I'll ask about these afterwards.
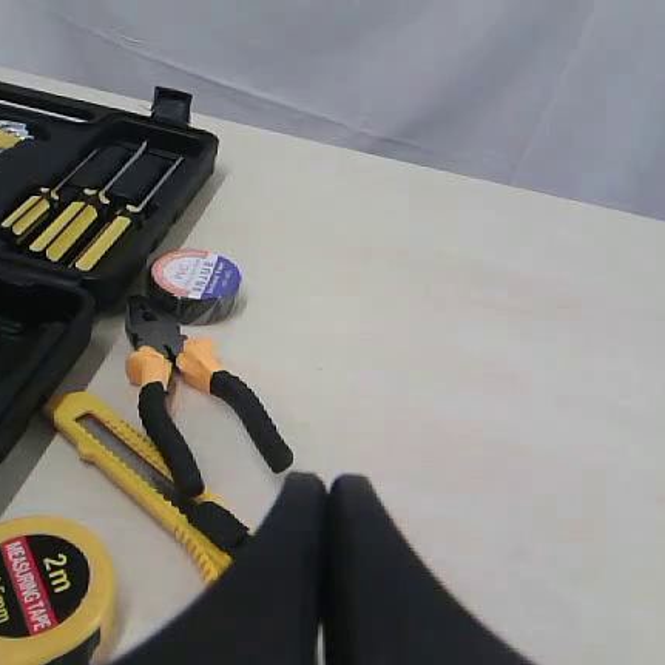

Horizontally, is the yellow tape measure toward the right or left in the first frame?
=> left
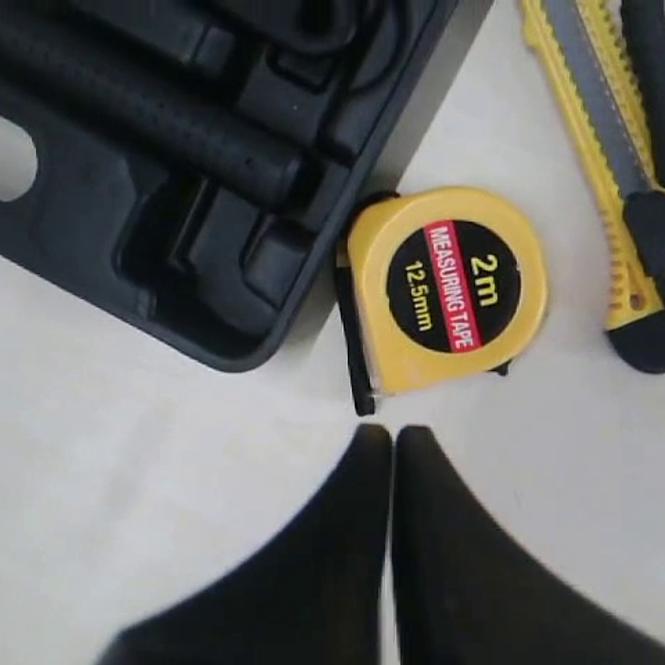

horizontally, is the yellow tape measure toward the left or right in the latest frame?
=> right
